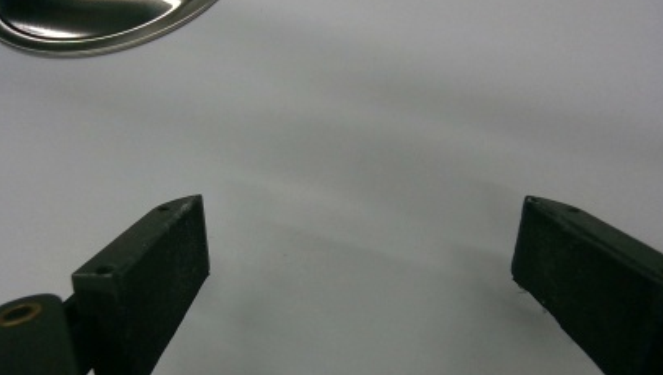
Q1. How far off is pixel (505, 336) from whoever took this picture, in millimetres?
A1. 102 millimetres.

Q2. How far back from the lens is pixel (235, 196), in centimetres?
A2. 12.7 centimetres.

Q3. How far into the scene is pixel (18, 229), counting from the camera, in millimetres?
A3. 125 millimetres.

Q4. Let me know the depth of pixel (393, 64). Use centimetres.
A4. 15.3 centimetres.

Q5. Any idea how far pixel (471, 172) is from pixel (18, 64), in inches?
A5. 8.2 inches.

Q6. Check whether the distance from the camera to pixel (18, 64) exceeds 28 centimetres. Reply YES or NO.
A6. NO.

